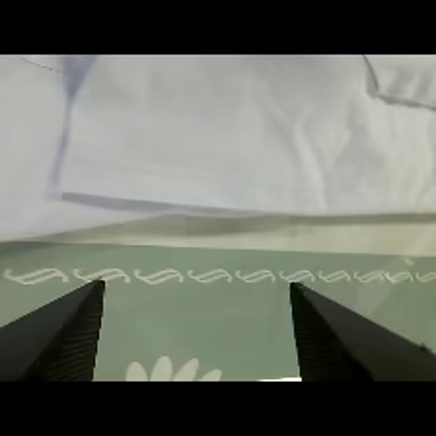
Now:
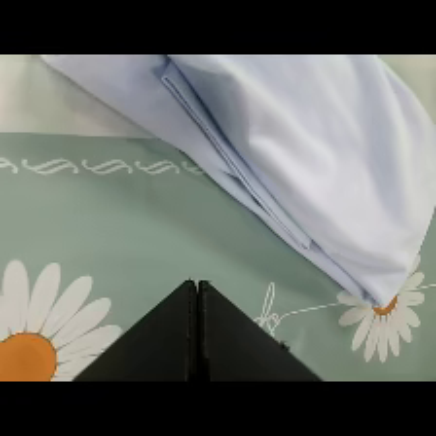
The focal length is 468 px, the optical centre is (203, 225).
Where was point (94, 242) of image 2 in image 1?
[233, 343]
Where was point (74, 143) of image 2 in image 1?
[236, 257]
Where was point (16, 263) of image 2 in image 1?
[170, 360]
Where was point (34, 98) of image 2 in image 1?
[212, 217]
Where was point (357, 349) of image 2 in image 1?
out of view
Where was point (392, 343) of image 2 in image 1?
out of view
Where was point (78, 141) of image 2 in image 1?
[240, 255]
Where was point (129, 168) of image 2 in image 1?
[275, 279]
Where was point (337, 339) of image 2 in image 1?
out of view
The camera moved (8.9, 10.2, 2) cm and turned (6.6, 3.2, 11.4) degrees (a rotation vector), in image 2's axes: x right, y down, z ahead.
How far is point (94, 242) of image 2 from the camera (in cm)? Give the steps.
In image 1: (233, 343)
Lens distortion: small
Corrected for the turn = (233, 343) rotated by (-6.6, -3.2, -11.4) degrees = (236, 395)
Disparity in y = 395 - 242 = 153 px
Pixels from centre = 395 - 225 = 170 px
Depth = (focal length × move down - pixels from centre × move ahead) / disparity = (468 × 10.2 - 170 × 2) / 153 = (4773.6 - 340) / 153 = 4433.6 / 153 = 29.0 cm
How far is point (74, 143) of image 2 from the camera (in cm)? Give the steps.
In image 1: (236, 257)
Lens distortion: small
Corrected for the turn = (236, 257) rotated by (-6.6, -3.2, -11.4) degrees = (221, 307)
Disparity in y = 307 - 143 = 164 px
Pixels from centre = 307 - 225 = 82 px
Depth = (focal length × move down - pixels from centre × move ahead) / disparity = (468 × 10.2 - 82 × 2) / 164 = (4773.6 - 164) / 164 = 4609.6 / 164 = 28.1 cm
